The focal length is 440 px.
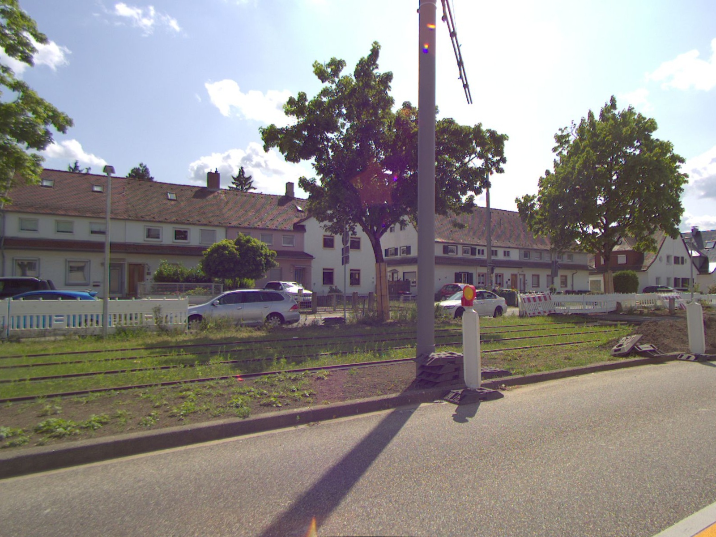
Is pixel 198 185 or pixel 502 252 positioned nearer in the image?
pixel 198 185

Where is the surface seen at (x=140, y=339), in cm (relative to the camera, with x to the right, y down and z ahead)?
(-560, 177, 1152)

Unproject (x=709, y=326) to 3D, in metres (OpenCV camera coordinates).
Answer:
(9.44, 1.51, 11.57)

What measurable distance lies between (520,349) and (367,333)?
16.0 ft

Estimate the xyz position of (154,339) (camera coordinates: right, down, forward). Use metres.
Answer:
(-5.32, 1.79, 11.68)

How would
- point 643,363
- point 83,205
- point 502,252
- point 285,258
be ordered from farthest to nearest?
point 502,252, point 285,258, point 83,205, point 643,363

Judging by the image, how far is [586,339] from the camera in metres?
11.7

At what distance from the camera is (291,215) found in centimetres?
3647

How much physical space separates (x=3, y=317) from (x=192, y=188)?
2459 centimetres

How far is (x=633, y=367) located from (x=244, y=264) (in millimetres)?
18938

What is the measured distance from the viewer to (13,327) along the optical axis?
37.9 feet

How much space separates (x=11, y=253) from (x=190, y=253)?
9759 mm

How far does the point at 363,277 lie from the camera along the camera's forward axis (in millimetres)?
38023

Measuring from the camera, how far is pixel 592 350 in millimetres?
9742

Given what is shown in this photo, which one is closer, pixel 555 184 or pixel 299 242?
pixel 555 184

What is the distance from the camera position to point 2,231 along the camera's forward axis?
2616cm

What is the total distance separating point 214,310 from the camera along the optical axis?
14533mm

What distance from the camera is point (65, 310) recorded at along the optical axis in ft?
39.8

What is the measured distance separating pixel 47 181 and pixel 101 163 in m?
22.2

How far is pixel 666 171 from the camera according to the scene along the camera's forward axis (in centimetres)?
2290

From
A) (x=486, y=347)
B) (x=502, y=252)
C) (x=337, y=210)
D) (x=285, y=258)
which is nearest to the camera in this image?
(x=486, y=347)

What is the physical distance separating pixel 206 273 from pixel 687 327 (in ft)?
70.1

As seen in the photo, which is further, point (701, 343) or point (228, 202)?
point (228, 202)
